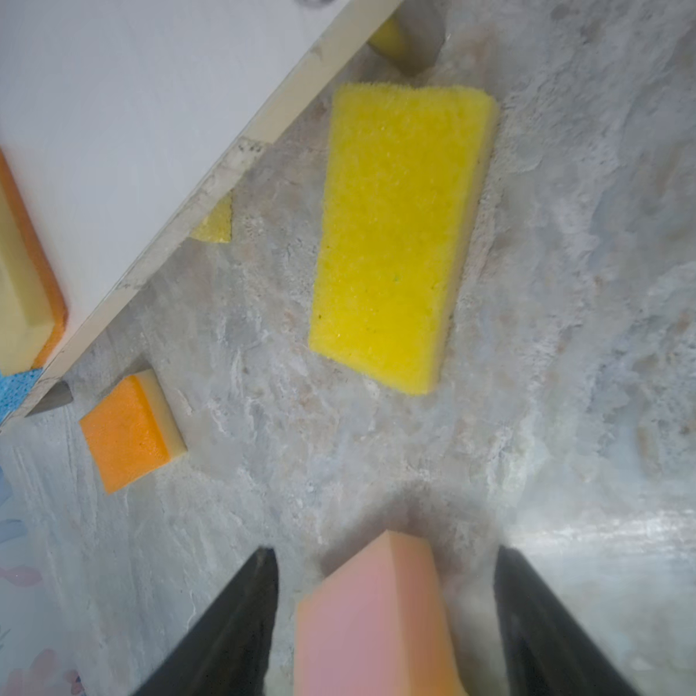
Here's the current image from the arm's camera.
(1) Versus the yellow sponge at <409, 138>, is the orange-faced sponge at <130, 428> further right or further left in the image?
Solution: left
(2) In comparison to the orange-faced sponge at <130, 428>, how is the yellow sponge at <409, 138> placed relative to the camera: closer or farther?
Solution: closer
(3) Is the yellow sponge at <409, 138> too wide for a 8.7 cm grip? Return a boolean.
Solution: false
